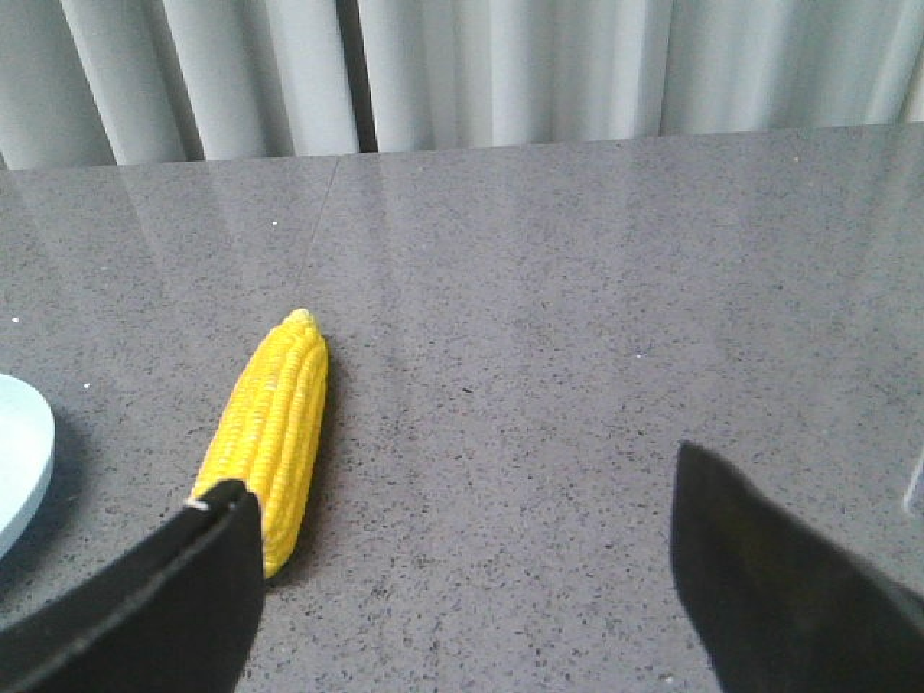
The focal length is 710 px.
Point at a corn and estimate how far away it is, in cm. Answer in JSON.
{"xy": [264, 443], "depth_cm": 32.0}
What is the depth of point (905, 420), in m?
0.375
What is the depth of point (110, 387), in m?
0.436
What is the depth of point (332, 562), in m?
0.325
